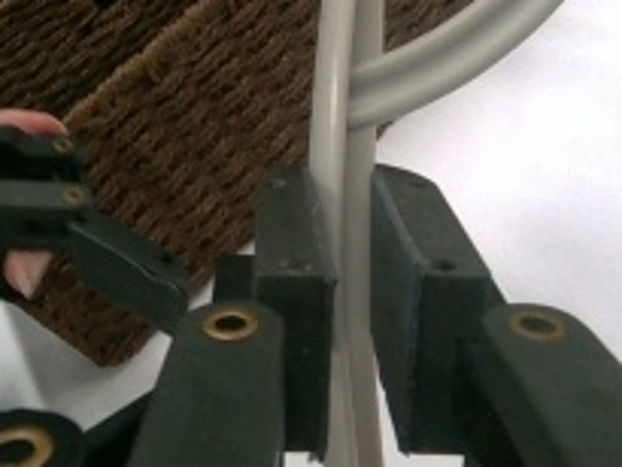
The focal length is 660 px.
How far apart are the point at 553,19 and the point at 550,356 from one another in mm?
323

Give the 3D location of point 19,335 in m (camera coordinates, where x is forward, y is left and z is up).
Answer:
(0.396, 0.177, -0.062)

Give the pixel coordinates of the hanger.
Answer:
(335, 104)

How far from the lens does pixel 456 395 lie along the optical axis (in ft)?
0.254

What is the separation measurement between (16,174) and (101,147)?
0.099 m

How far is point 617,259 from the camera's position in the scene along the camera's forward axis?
0.253m

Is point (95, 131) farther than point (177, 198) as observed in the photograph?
No

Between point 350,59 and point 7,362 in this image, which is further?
point 7,362

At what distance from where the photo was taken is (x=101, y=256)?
174mm

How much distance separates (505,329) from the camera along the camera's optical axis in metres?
0.072

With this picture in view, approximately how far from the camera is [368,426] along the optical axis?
0.309 feet

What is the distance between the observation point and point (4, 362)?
1.267 feet

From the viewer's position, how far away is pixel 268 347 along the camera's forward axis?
2.67 inches

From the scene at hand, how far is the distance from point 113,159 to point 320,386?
0.235 meters

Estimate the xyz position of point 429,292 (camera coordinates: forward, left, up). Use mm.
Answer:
(75, -13, -7)

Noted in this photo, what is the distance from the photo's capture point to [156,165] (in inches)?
11.86

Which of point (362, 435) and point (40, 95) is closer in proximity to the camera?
point (362, 435)
